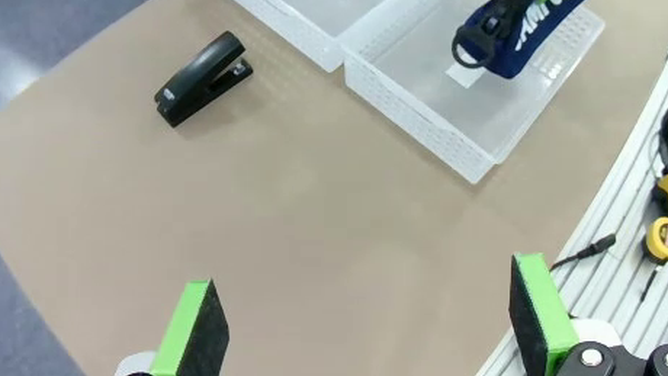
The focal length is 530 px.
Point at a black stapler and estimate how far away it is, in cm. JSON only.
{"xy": [218, 66], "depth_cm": 56.5}
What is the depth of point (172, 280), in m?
0.489
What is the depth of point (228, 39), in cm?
56.9
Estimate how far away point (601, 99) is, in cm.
64.2
